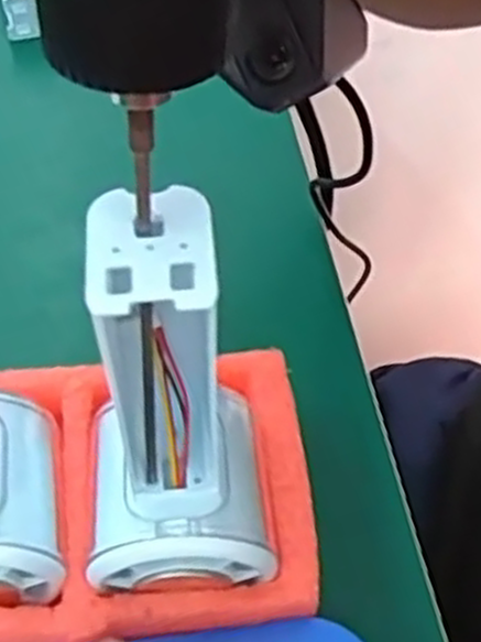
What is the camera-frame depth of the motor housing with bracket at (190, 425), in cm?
22.4
